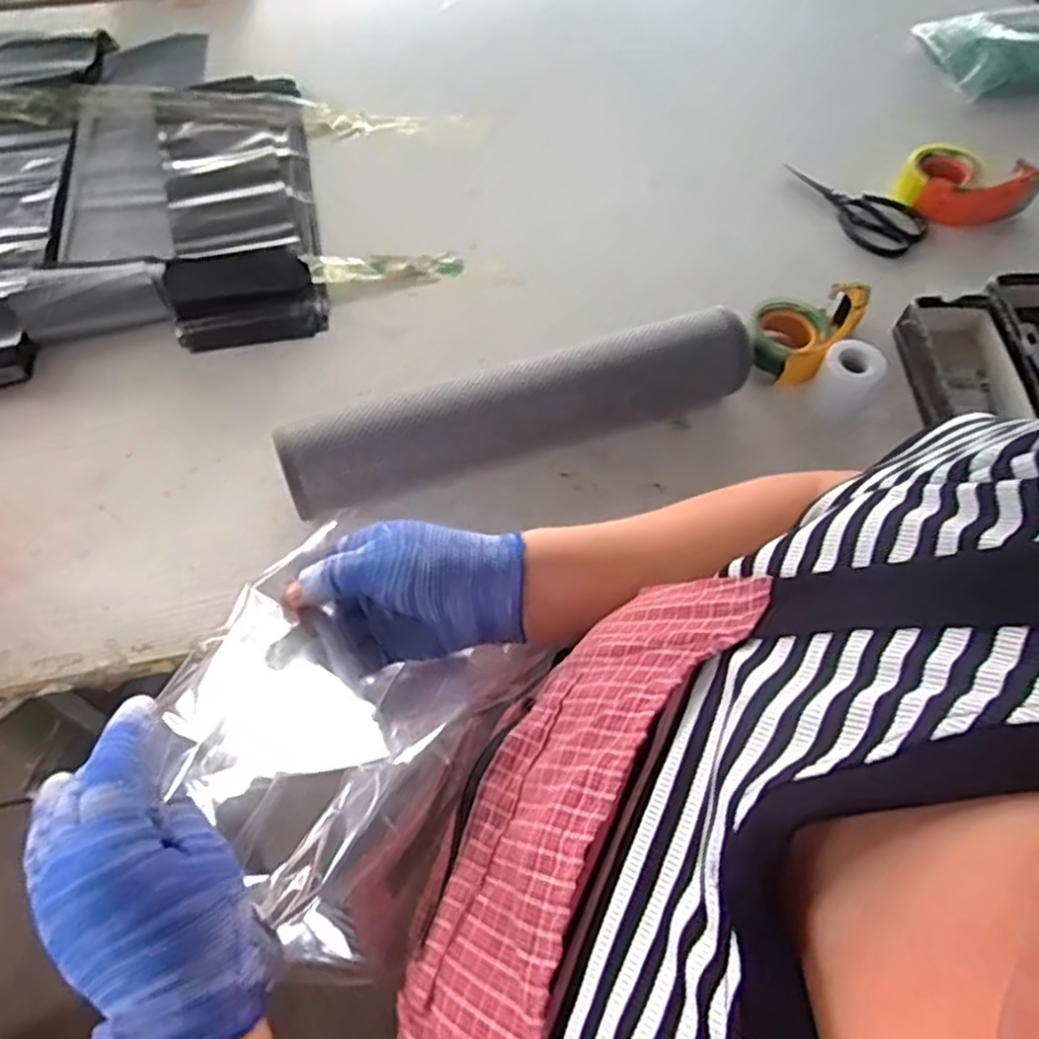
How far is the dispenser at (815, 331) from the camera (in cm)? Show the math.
Edge pixels: (750, 319), (862, 319)
Real size ~ 13.3 cm
Size in pixels = 862 - 750 = 112 px
Focal length ~ 730 px
Depth = focal length * real size / size in pixels = 730 * 13.3 / 112 = 86.7 cm
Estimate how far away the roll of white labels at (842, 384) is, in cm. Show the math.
Edge pixels: (867, 342), (825, 419)
Real size ~ 9.8 cm
Size in pixels = sqrt((867 - 825)**2 + (419 - 342)**2) = 88 px
Depth = focal length * real size / size in pixels = 730 * 9.8 / 88 = 81.3 cm
